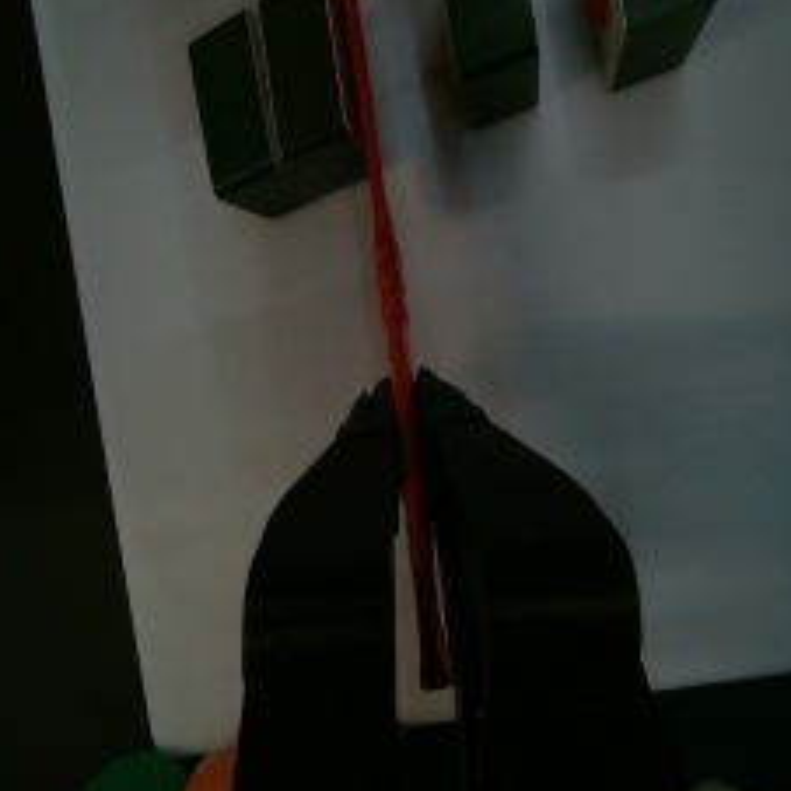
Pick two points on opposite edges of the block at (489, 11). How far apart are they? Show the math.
True size ≈ 1.9 cm
Edges: (450, 17), (530, 5)
Size in pixels = √((530 − 450)² + (17 − 5)²) = 81 px
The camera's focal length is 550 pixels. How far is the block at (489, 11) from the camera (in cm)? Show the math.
Depth = focal length × true size / size in pixels = 550 × 1.9 / 81 = 12.9 cm
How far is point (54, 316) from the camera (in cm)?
21.7
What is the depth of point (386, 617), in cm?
7.1
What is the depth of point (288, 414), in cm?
19.1
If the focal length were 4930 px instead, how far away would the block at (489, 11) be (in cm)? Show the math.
Depth = focal length × true size / size in pixels = 4930 × 1.9 / 81 = 115.6 cm
